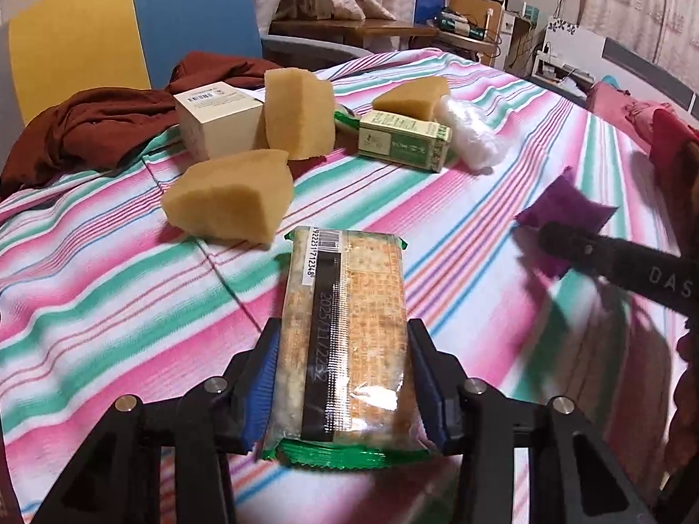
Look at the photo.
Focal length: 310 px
Q: Could you tell me how long the green carton is in the real world?
[A] 3cm
[B] 16cm
[C] 34cm
[D] 7cm
A: [D]
Q: In terms of depth, which comes first from the camera: the white box or the green carton?
[A] the green carton
[B] the white box
A: [B]
